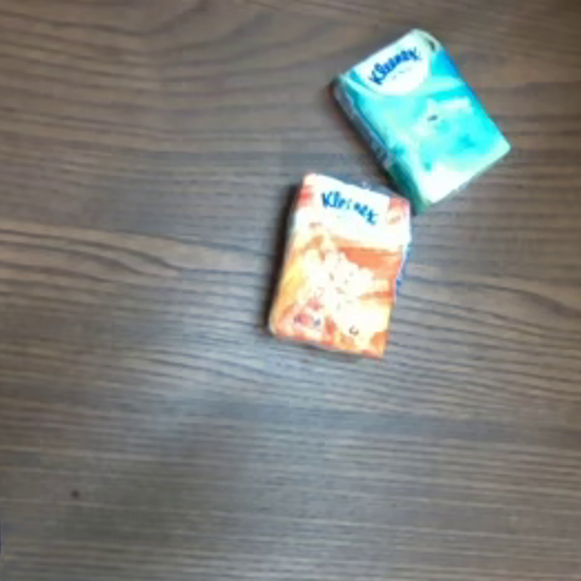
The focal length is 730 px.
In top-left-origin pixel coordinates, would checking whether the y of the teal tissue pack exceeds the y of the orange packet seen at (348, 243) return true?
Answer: No
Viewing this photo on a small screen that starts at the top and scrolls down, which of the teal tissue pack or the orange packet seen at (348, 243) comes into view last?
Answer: The orange packet
